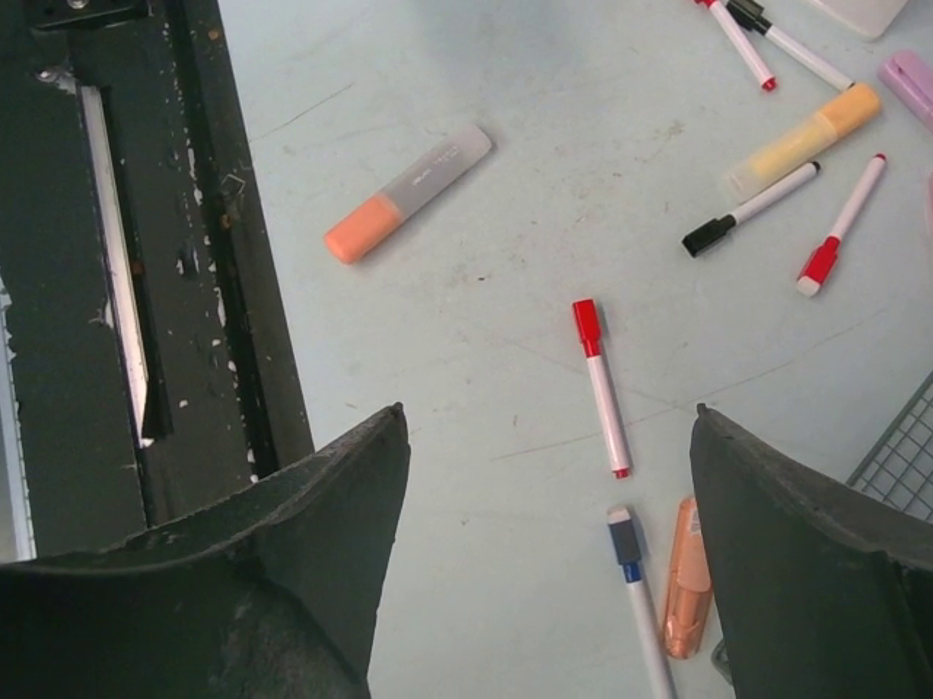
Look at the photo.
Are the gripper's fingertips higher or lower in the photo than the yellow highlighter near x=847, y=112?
lower
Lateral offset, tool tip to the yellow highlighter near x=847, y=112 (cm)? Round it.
19 centimetres to the right
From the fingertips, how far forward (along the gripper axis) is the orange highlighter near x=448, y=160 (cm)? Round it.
25 centimetres
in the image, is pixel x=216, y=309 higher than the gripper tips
yes
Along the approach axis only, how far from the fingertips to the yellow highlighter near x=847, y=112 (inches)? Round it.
11 inches
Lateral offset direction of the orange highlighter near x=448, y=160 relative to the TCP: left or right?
left
